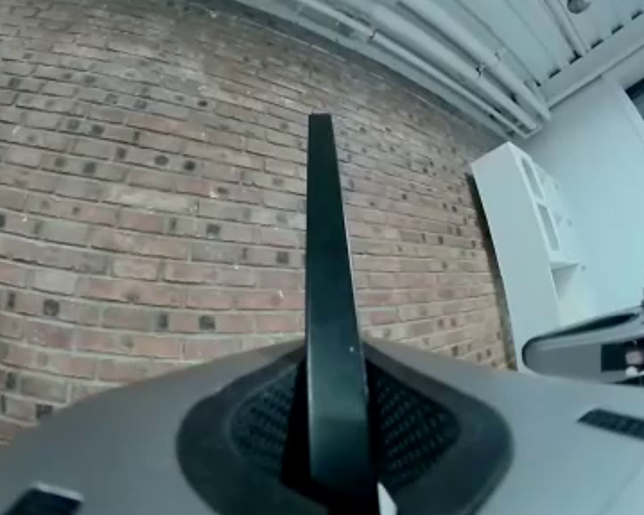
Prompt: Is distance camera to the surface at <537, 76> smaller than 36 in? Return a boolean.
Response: false

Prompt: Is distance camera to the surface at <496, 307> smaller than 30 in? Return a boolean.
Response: false

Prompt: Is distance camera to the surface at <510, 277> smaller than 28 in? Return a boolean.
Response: false

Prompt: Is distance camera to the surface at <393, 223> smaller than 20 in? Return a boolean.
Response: false

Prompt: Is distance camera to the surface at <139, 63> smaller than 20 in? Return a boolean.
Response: false

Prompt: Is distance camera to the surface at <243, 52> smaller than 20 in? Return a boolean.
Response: false

